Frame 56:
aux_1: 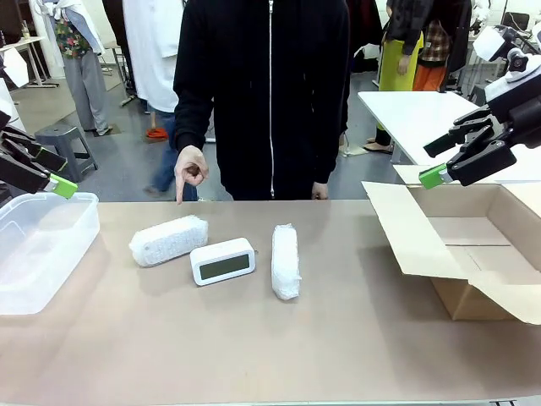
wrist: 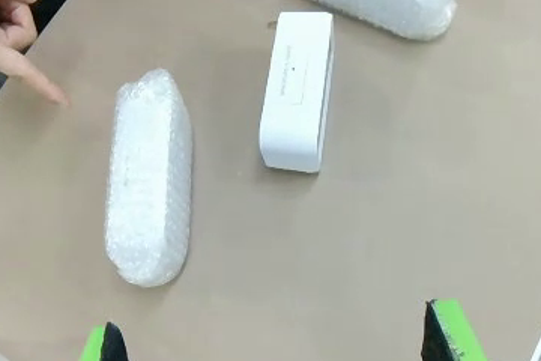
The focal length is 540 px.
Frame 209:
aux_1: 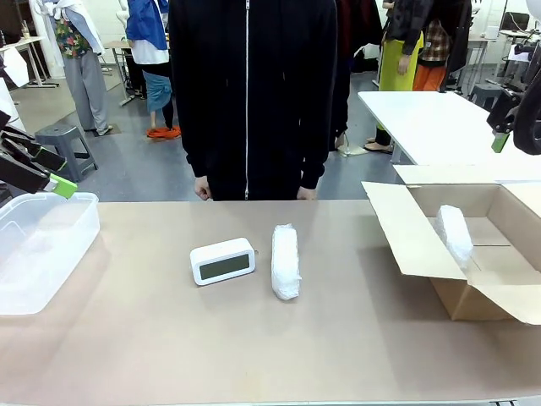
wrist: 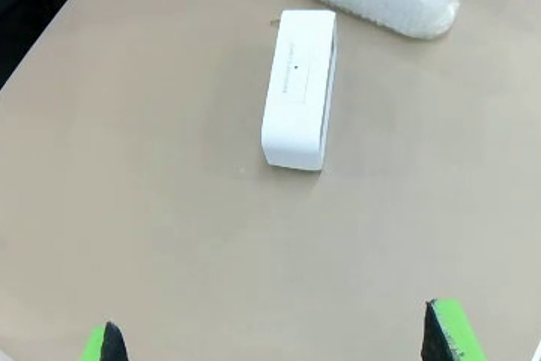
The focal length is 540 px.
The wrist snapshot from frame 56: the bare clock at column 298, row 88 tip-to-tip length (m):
0.139
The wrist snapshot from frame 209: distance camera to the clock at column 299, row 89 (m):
0.438
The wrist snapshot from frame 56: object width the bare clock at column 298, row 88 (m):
0.052
